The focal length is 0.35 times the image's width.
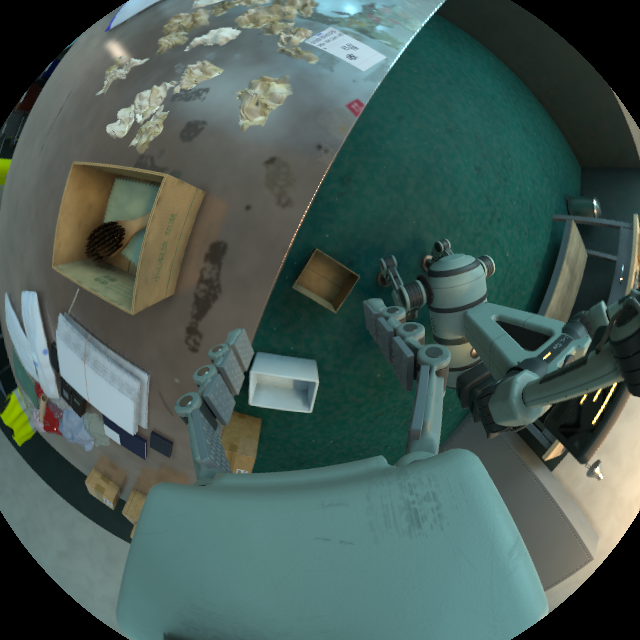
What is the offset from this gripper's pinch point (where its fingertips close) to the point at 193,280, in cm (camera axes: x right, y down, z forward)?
(-18.2, -7.1, 15.0)

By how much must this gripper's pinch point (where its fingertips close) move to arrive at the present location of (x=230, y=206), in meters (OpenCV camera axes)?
(-0.116, -0.170, 0.121)

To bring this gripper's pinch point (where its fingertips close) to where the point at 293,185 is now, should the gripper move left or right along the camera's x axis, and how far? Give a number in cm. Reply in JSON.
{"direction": "left", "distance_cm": 2.7}

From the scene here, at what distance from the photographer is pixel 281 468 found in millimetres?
1603

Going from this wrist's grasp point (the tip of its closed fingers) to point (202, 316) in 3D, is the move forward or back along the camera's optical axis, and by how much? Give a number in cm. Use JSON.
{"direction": "forward", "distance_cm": 16.9}

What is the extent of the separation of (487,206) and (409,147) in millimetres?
640

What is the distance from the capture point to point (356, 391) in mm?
1371

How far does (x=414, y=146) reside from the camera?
2.955 ft

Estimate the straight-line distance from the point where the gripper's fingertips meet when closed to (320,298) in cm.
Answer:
97.2

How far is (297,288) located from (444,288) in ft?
2.02

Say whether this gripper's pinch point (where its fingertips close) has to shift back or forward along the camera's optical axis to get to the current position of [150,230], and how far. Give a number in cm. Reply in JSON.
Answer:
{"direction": "forward", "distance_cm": 2.8}

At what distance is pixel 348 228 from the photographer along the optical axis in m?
1.04

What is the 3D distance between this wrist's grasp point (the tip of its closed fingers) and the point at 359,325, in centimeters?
109.5

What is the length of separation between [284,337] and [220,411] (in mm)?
1117

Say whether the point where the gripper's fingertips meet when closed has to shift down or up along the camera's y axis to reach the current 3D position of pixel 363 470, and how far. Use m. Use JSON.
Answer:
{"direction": "down", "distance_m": 0.022}

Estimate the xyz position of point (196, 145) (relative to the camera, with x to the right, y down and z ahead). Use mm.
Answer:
(-185, -261, 228)

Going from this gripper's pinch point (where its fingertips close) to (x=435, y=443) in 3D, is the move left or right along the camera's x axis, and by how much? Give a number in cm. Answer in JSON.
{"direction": "right", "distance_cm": 4.5}

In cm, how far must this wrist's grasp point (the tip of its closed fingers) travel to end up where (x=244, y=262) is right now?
20.1

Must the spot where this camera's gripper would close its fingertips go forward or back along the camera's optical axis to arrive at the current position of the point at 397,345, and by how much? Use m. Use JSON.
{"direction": "back", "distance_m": 0.050}

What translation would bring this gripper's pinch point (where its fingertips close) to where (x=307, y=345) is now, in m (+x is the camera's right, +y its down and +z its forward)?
(-0.060, 0.130, 1.083)
